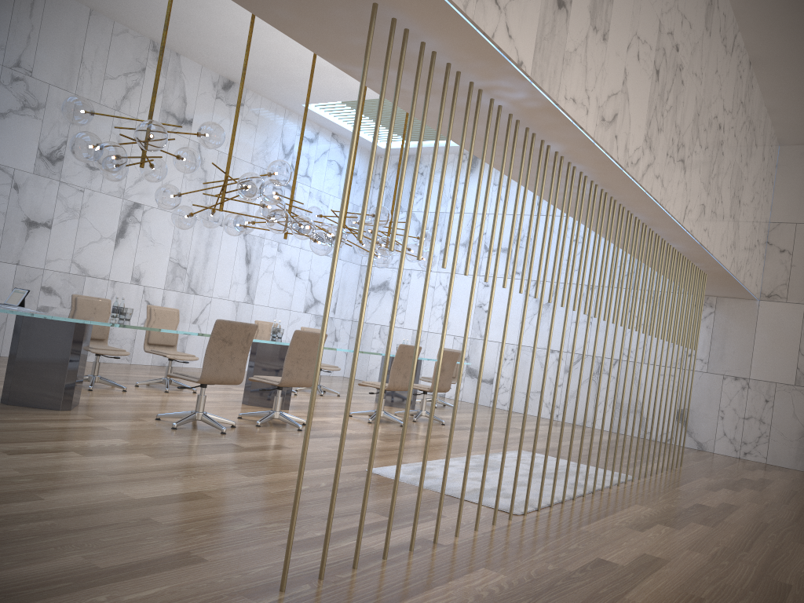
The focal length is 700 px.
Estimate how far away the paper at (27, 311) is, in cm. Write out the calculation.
Endpoints: (6, 309), (43, 312)
Real size ≈ 29.9 cm
Apparent size = √((43 − 6)² + (312 − 309)²) = 37 px
Depth = focal length × real size / apparent size = 700 × 29.9 / 37 = 565.7 cm
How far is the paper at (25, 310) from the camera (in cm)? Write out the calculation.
Endpoints: (0, 309), (45, 312)
Real size ≈ 36.5 cm
Apparent size = √((45 − 0)² + (312 − 309)²) = 45 px
Depth = focal length × real size / apparent size = 700 × 36.5 / 45 = 567.8 cm
